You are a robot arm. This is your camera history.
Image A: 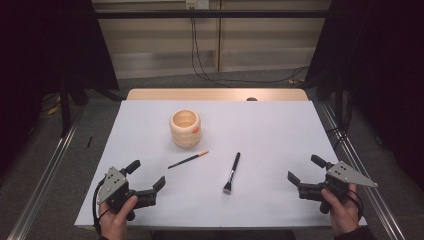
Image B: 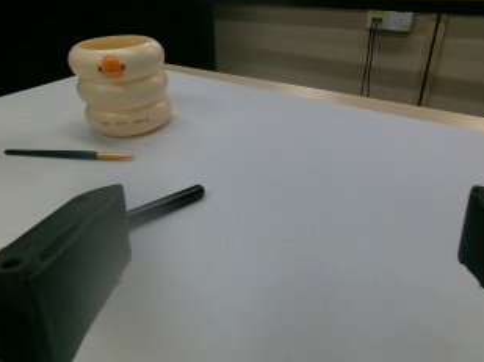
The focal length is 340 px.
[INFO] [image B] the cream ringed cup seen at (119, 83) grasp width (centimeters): 9.8
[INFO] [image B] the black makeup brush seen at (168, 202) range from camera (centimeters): 27.4
